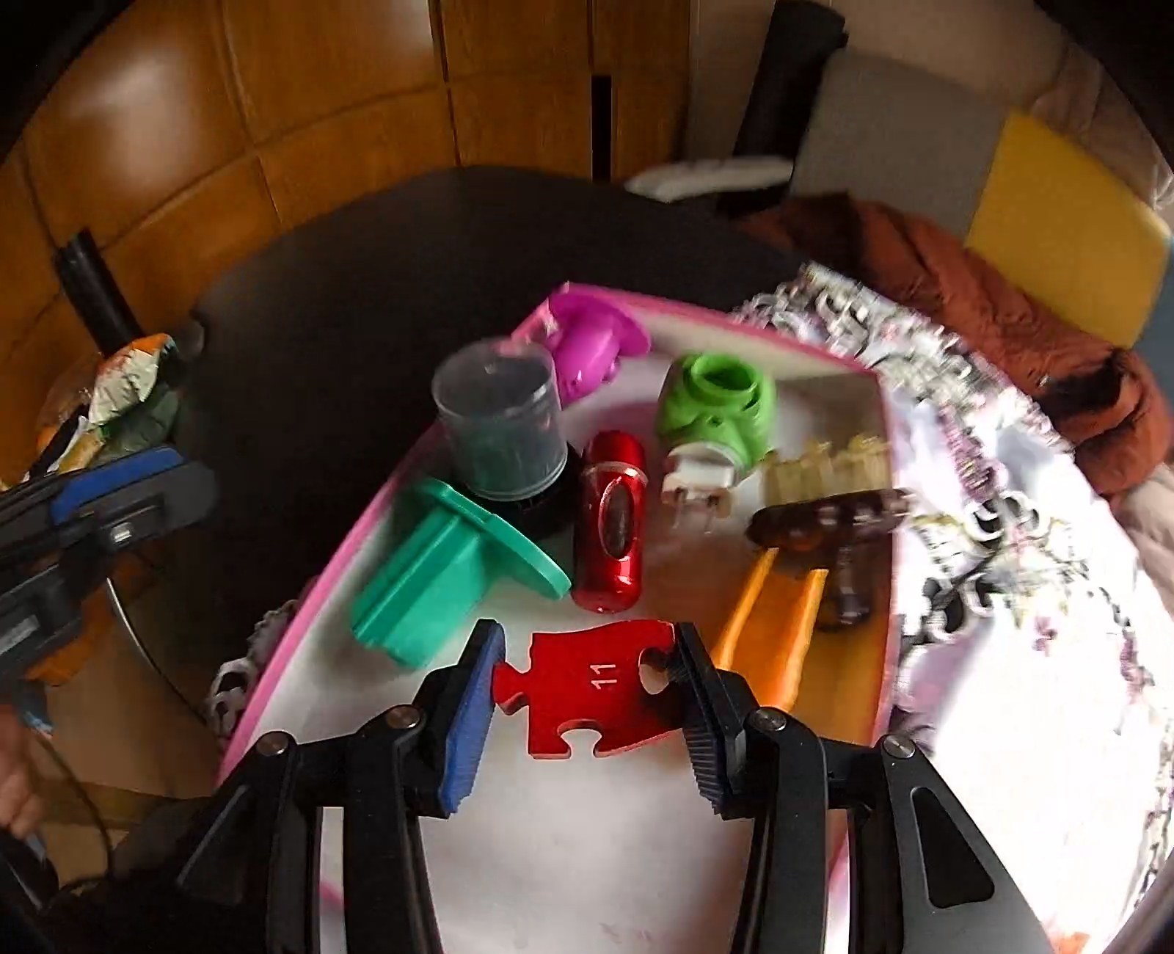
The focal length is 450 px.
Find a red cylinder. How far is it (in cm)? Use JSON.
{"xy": [613, 485], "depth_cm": 16.4}
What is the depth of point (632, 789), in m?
0.127
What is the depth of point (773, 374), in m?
0.226
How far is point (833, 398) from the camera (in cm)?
21.4
